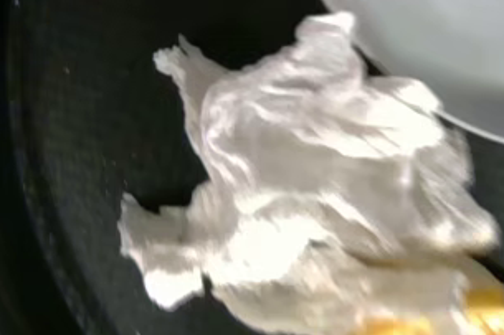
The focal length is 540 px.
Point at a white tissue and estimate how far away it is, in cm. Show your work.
Location: (323, 228)
Edges: (284, 334), (353, 22)
Size in pixels = sqrt((353 - 284)**2 + (334 - 22)**2) = 320 px
True size ~ 8.4 cm
Depth = focal length * true size / size in pixels = 540 * 8.4 / 320 = 14.2 cm
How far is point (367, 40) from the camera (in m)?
0.16
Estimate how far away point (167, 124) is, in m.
0.17
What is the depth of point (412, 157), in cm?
14.1
